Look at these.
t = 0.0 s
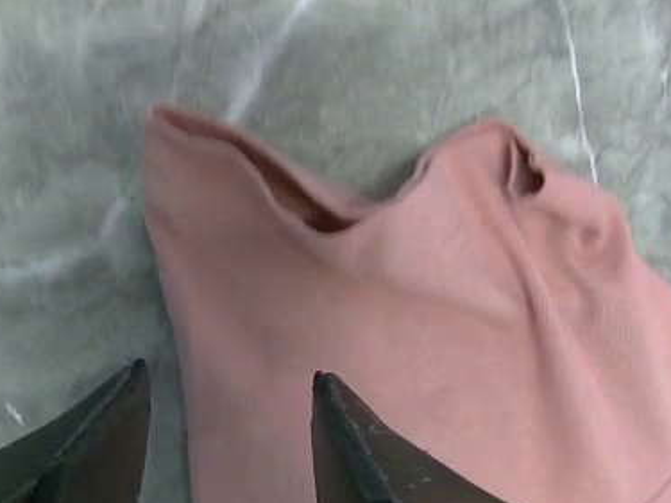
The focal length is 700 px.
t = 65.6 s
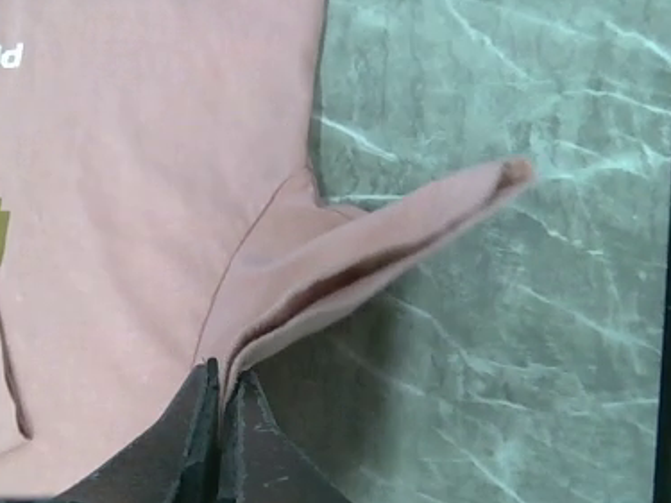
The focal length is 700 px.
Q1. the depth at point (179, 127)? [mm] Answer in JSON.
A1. {"estimate_mm": 322}

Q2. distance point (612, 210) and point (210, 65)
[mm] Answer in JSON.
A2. {"estimate_mm": 184}

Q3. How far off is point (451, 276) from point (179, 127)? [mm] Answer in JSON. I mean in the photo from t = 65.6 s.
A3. {"estimate_mm": 141}

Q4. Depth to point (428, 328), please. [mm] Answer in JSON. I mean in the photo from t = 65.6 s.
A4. {"estimate_mm": 278}

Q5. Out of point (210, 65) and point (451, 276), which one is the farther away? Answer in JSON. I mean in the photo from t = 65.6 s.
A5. {"estimate": "point (210, 65)"}

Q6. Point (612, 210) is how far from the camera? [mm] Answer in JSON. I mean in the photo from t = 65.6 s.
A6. {"estimate_mm": 278}

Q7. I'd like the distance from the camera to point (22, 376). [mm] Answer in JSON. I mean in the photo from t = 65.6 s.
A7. {"estimate_mm": 302}

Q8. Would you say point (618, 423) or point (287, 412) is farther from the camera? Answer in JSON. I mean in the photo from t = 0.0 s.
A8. {"estimate": "point (618, 423)"}

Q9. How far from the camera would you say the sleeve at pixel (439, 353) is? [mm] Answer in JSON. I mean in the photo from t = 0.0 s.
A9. {"estimate_mm": 215}

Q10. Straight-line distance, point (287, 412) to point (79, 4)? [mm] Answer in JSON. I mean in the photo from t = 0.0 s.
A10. {"estimate_mm": 119}

